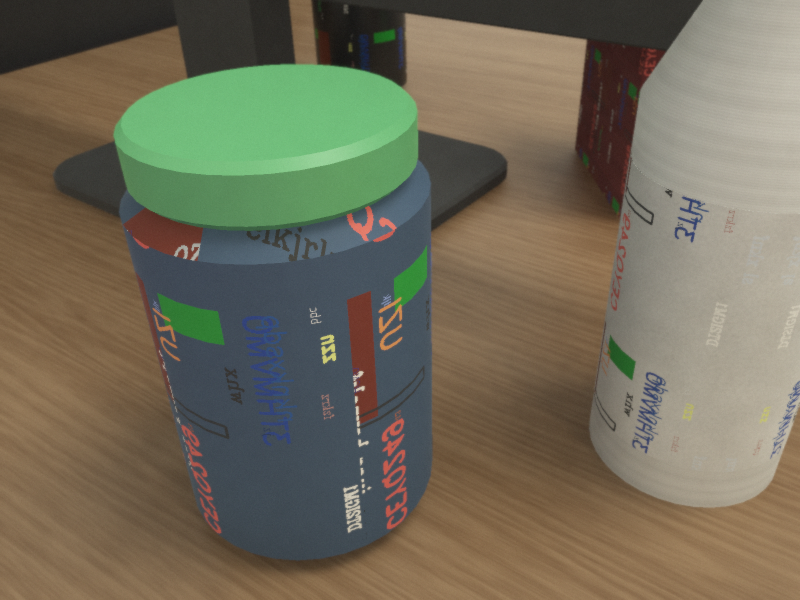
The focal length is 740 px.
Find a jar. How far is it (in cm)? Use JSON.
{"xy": [288, 297], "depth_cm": 15.3}
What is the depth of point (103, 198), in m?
0.386
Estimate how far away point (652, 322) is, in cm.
19.6
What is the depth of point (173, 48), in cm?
66.4
